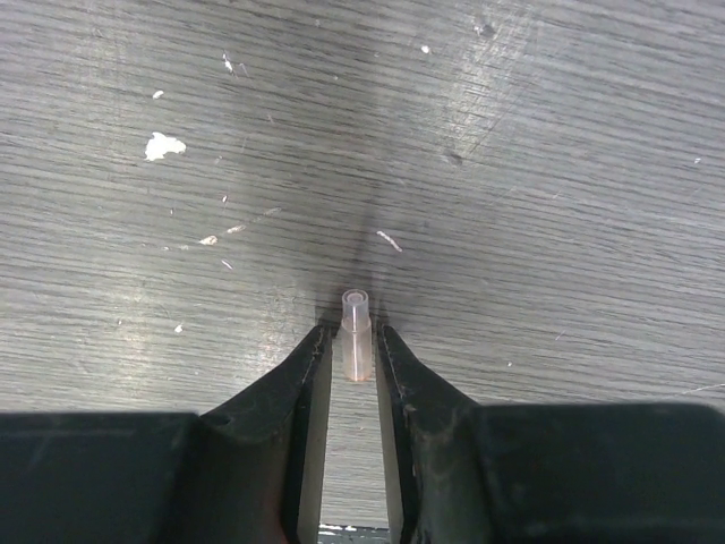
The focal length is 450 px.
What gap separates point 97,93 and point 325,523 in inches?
8.67

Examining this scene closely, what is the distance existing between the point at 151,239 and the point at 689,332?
18.1 centimetres

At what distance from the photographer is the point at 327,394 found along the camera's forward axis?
127mm

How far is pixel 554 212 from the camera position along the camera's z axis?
12.5cm

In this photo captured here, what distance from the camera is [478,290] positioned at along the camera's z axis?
14.1 centimetres

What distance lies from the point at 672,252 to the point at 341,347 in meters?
0.108

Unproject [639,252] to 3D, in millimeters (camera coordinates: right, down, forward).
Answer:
(86, -8, 134)

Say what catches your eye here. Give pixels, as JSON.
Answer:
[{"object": "small clear pinkish cap", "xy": [358, 312]}]

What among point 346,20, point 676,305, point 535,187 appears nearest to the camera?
point 346,20

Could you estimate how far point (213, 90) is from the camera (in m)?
0.103

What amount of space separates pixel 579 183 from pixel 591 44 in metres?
0.034

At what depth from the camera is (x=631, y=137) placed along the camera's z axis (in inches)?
4.43

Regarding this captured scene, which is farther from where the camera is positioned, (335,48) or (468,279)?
(468,279)

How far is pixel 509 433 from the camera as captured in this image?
33 mm

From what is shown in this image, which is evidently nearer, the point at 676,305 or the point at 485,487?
the point at 485,487

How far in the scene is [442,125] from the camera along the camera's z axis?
0.359 ft

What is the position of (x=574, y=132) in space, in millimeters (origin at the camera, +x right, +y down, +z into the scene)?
(55, -37, 111)

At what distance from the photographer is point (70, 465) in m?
0.032
